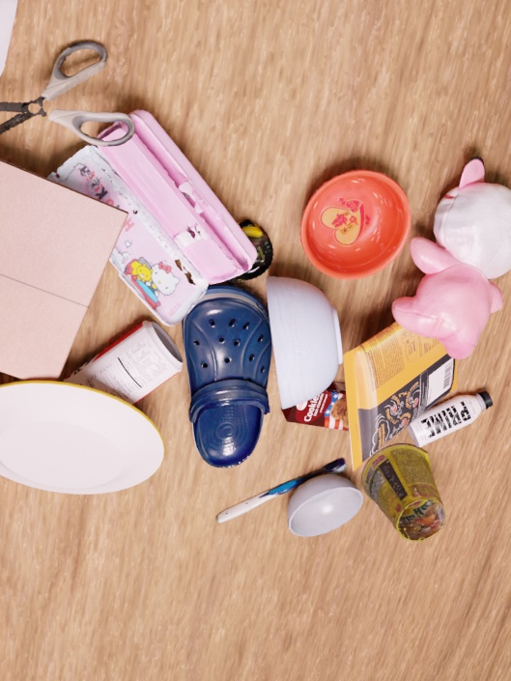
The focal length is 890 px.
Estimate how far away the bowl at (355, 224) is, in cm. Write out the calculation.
Endpoints: (300, 224), (411, 224)
Real size ≈ 12.5 cm
Size in pixels = 411 - 300 = 111 px
Distance = focal length × real size / size in pixels = 890 × 12.5 / 111 = 100.2 cm
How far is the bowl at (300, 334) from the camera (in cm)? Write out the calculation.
Endpoints: (285, 277), (301, 404)
Real size ≈ 14.3 cm
Size in pixels = √((301 - 285)² + (404 - 277)²) = 128 px
Distance = focal length × real size / size in pixels = 890 × 14.3 / 128 = 99.4 cm
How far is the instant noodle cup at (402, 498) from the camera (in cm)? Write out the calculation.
Endpoints: (387, 446), (416, 540)
Real size ≈ 13.0 cm
Size in pixels = √((416 - 387)² + (540 - 446)²) = 98 px
Distance = focal length × real size / size in pixels = 890 × 13.0 / 98 = 118.1 cm
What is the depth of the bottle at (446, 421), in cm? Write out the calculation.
Endpoints: (411, 436), (490, 396)
Real size ≈ 11.8 cm
Size in pixels = √((490 - 411)² + (436 - 396)²) = 89 px
Distance = focal length × real size / size in pixels = 890 × 11.8 / 89 = 118.0 cm
